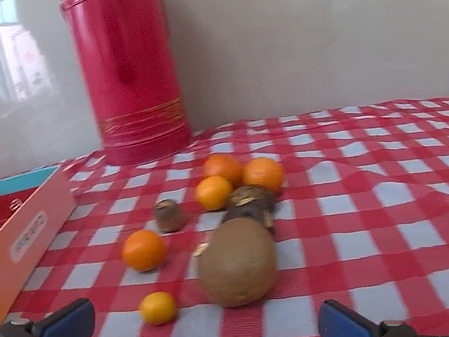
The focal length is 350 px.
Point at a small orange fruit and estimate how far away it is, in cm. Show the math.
Pixel: (159, 307)
Edges: (139, 314), (176, 302)
Apparent size = √((176 - 139)² + (314 - 302)²) = 39 px
True size ≈ 2.5 cm
Depth = focal length × true size / apparent size = 350 × 2.5 / 39 = 22.4 cm
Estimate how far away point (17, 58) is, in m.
0.563
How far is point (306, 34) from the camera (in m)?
0.520
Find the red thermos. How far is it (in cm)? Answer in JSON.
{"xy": [129, 49], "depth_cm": 42.0}
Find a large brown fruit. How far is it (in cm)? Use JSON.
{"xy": [237, 262], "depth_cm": 19.9}
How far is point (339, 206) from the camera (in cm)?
29.0
